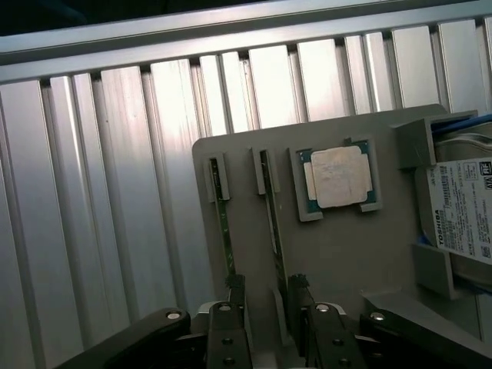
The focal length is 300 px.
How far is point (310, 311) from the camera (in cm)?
10.2
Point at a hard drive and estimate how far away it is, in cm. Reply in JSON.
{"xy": [461, 207], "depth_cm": 18.8}
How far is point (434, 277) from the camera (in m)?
0.218
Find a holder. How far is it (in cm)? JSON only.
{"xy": [346, 254], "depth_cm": 23.9}
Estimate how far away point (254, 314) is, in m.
0.236
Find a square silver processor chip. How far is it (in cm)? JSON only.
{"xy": [337, 176], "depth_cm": 22.5}
